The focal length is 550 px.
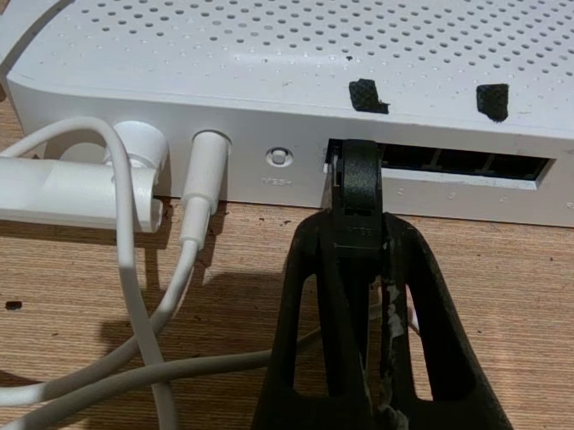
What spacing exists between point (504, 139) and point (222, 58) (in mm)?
68

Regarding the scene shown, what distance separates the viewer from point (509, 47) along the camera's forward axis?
0.141 meters

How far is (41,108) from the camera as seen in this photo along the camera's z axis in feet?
0.419

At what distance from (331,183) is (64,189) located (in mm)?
59

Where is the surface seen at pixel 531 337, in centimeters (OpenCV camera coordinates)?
(6.1, 3.0, 13.1)

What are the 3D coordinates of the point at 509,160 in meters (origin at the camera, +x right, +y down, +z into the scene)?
(0.056, -0.014, 0.137)

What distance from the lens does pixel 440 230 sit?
5.90 inches

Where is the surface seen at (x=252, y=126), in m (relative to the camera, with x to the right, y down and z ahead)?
(-0.008, -0.020, 0.127)

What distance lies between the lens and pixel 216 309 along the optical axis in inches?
5.13

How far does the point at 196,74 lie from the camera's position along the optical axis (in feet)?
0.423

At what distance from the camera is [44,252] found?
0.137 metres

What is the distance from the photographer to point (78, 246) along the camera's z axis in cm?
13.8

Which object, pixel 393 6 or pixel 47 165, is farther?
pixel 393 6

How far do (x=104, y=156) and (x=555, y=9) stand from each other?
5.00 inches

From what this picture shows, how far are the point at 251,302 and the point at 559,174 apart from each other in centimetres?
8.2

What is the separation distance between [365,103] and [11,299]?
0.306ft

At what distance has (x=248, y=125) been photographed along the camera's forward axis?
12.7 centimetres

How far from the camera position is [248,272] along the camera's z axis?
0.137 m

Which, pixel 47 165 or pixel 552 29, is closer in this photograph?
pixel 47 165

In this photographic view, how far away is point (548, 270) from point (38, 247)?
0.431ft
